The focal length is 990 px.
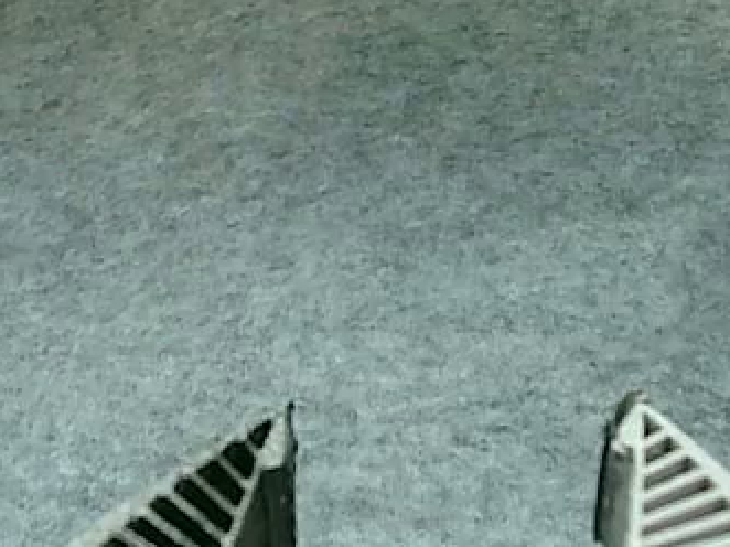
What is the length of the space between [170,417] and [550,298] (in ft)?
0.312

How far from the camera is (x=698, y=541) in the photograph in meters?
0.093

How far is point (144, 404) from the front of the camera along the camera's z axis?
0.239m

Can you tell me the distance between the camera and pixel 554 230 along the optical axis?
10.03 inches

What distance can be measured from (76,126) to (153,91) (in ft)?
0.088

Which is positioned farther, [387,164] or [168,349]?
[387,164]

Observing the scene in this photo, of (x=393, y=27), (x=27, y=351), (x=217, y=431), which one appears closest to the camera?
(x=217, y=431)

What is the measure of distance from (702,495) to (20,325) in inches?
8.09

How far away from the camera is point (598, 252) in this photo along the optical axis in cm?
24.8

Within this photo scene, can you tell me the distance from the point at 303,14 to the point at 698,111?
0.134 m

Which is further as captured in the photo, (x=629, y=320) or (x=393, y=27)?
(x=393, y=27)

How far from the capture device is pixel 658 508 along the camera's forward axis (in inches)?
3.90

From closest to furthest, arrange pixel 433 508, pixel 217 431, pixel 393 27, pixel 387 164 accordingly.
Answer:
pixel 433 508 → pixel 217 431 → pixel 387 164 → pixel 393 27

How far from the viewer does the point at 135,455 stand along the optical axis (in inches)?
9.04

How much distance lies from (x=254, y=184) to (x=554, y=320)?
97mm

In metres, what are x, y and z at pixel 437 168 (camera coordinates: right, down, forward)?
(0.020, -0.029, 0.276)

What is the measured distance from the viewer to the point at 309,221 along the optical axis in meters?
0.271

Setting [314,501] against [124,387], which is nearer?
[314,501]

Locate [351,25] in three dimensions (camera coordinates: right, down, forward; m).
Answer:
(-0.004, -0.081, 0.327)

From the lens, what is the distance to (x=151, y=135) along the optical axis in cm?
30.6

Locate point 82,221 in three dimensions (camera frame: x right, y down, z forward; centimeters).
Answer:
(-8.1, -1.5, 28.6)

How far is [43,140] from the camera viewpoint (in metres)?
0.313

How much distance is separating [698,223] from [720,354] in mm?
40
